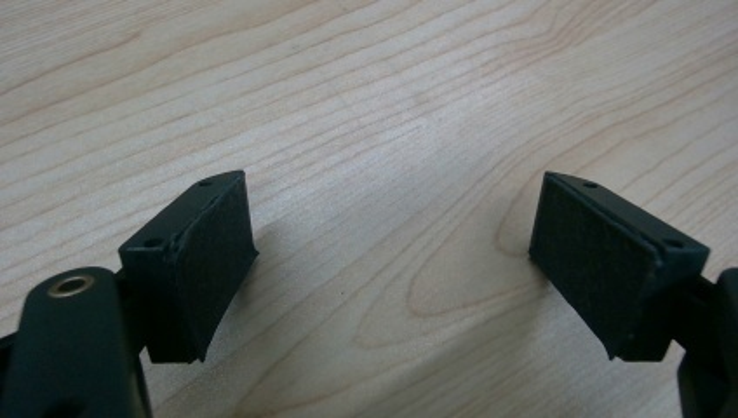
- Out of point (547,399) and point (307,40), which one is the farther away?
- Point (307,40)
- Distance of point (329,246) from the lens? In millimetres, please. No need to be exact. Spell it out.
- One hundred three millimetres
- What is the distance between the camera and point (705,183)? In millimetres, please. No need to be exact. Spell it out.
- One hundred twelve millimetres
- Report the point-to-point distance between point (329,246) and point (705,183). In millimetres, please. No need to be exact. Spell it out.
- One hundred fourteen millimetres
- Camera-to-point (590,211) range? In millimetres, please. No need to be exact. Spell it out.
- Seventy-four millimetres
- please estimate depth for point (573,180)
In millimetres, please. No need to be exact. Spell it out.
- Eighty-five millimetres
- How much distance separates the camera from point (422,107)? In millimetres, please. No need to be exact. Spell it out.
- One hundred twenty-three millimetres
